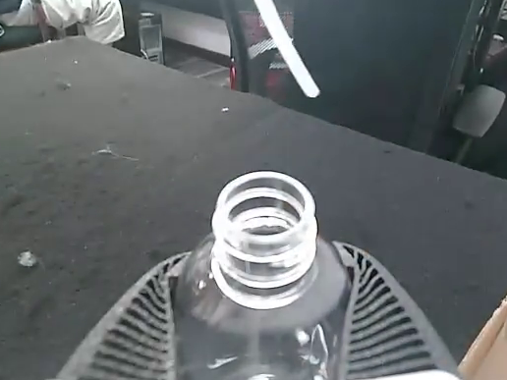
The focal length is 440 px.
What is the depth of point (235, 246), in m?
0.10
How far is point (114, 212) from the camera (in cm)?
33.8
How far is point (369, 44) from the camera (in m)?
0.73
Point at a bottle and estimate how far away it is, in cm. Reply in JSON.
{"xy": [264, 288], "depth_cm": 10.0}
